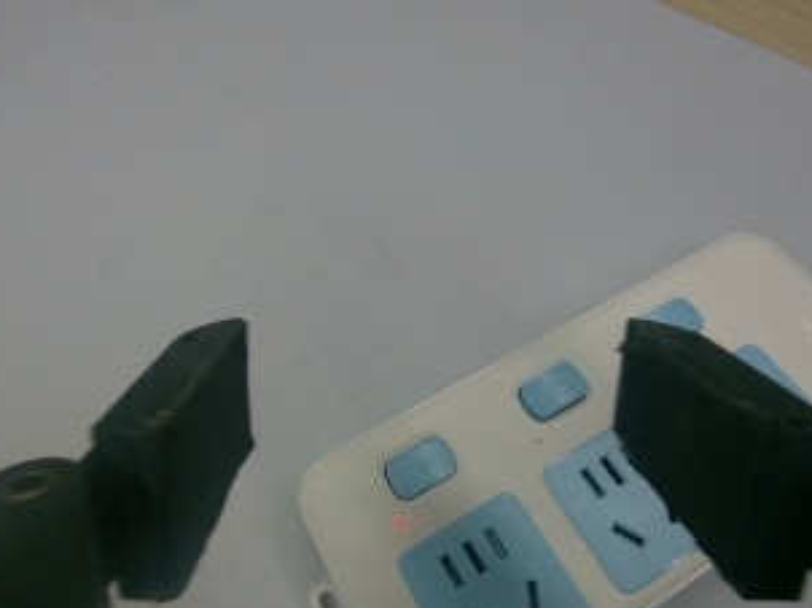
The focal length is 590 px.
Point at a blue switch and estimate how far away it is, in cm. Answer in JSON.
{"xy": [423, 466], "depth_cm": 15.0}
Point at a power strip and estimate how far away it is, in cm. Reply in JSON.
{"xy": [498, 536], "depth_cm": 14.2}
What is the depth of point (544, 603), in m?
0.134
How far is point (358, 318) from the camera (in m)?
0.207
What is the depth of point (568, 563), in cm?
13.8
